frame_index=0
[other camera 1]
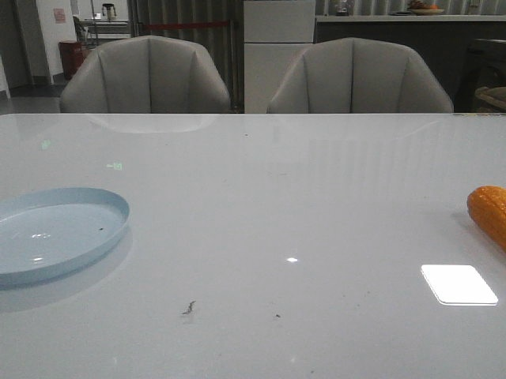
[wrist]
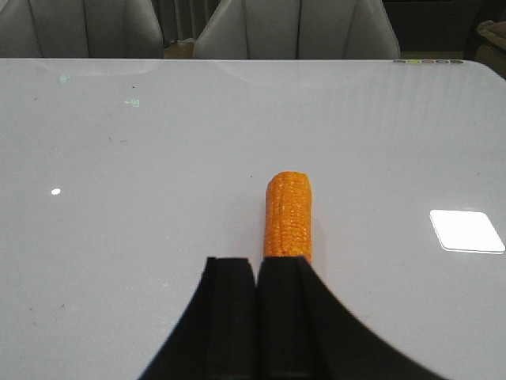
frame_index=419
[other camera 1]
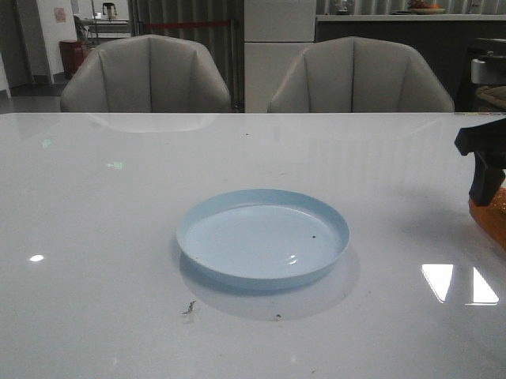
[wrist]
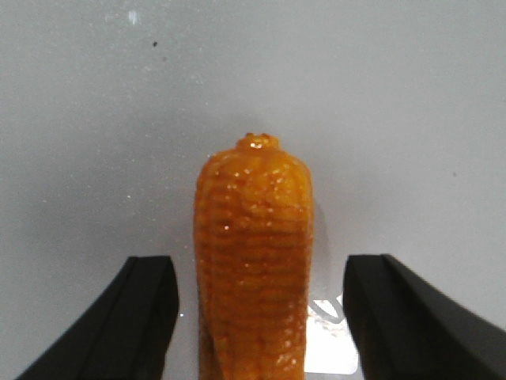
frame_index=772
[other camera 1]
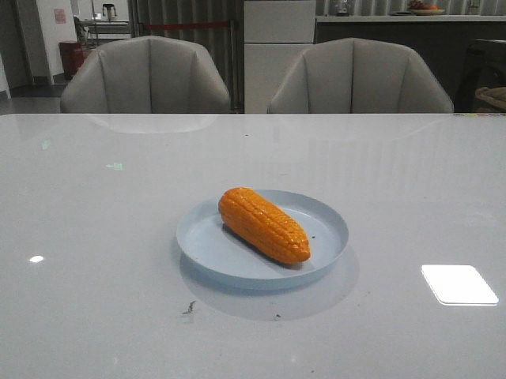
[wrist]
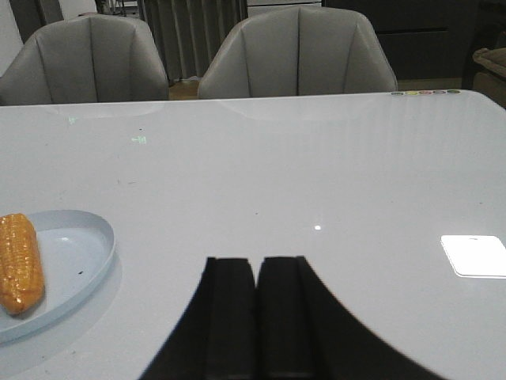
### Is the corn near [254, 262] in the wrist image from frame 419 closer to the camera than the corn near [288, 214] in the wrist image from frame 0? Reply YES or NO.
YES

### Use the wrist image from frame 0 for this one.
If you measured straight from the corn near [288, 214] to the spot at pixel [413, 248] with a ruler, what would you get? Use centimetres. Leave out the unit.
11.8

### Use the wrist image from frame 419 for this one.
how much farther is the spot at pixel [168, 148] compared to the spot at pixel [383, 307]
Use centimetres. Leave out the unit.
7.7

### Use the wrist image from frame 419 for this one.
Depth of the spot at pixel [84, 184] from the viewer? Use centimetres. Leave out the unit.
16.6

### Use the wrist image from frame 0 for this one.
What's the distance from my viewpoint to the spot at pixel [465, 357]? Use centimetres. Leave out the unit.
26.0

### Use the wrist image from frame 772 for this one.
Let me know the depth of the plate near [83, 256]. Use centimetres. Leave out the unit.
41.1

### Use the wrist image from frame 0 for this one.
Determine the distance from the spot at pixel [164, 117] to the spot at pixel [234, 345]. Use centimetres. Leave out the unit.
55.0

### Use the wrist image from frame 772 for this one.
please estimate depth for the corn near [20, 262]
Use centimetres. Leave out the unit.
36.1

